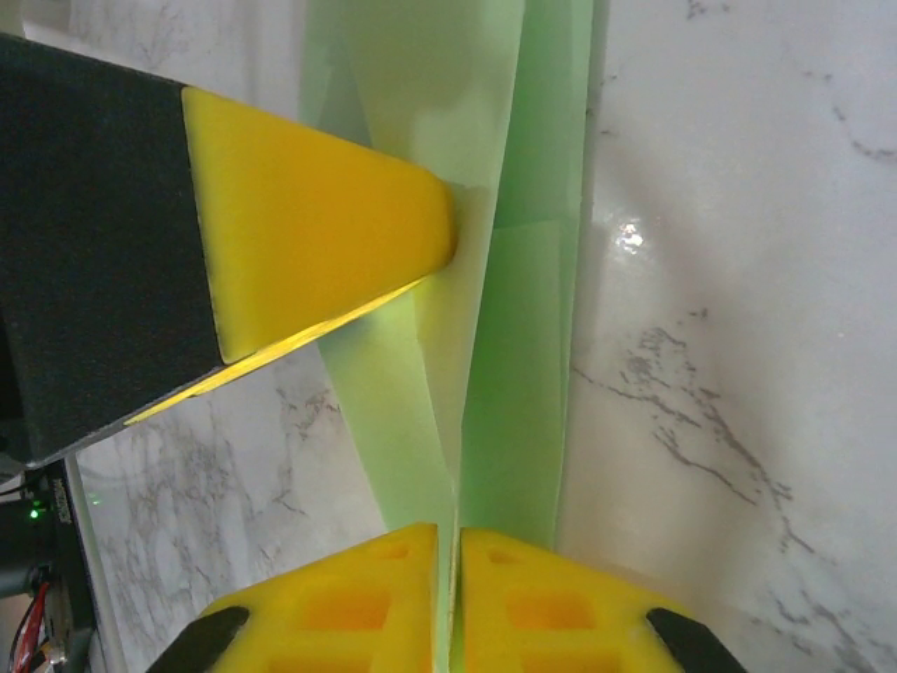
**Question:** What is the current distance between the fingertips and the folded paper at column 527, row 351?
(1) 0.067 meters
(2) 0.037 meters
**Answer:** (2) 0.037 meters

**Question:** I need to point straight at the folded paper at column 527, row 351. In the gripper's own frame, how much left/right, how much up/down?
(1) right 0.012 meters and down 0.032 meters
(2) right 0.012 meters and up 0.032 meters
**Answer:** (2) right 0.012 meters and up 0.032 meters

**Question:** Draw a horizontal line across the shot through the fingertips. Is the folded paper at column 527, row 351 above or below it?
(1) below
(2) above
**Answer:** (2) above

